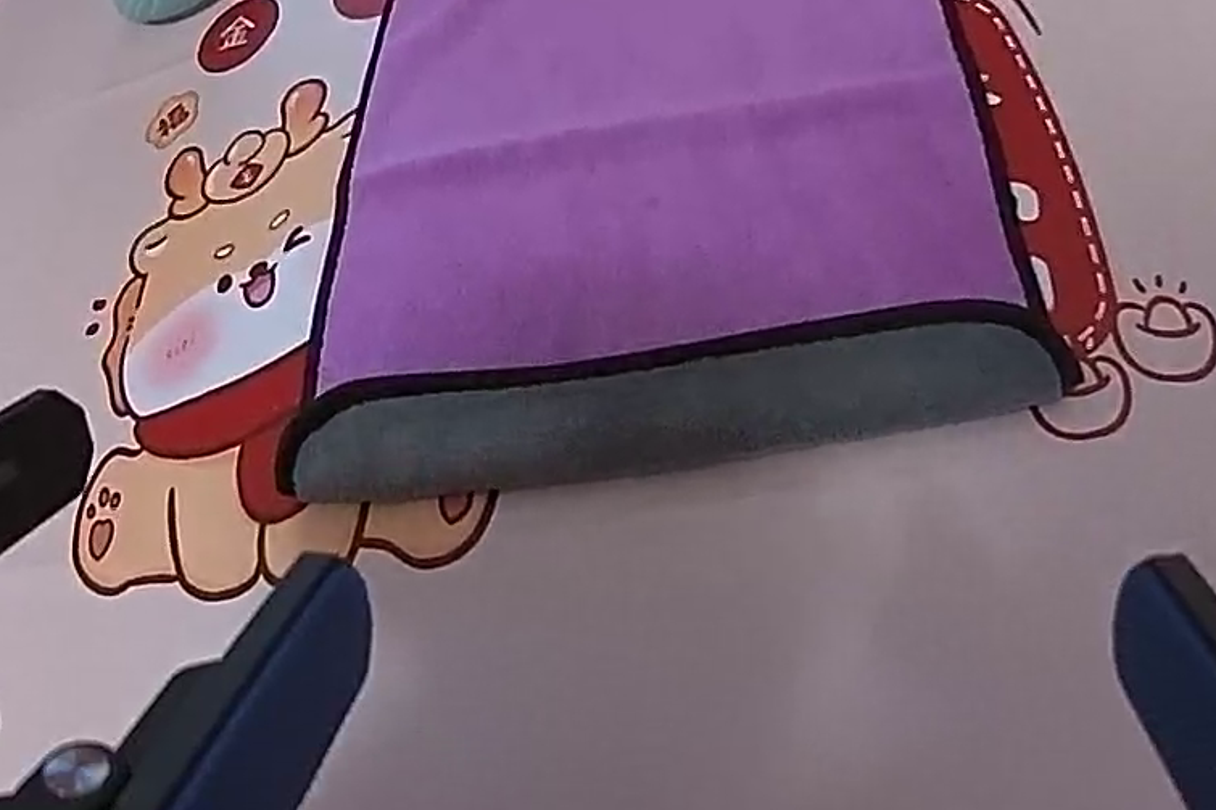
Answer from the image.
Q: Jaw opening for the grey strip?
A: 3.8 cm
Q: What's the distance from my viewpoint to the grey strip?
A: 34.0 cm
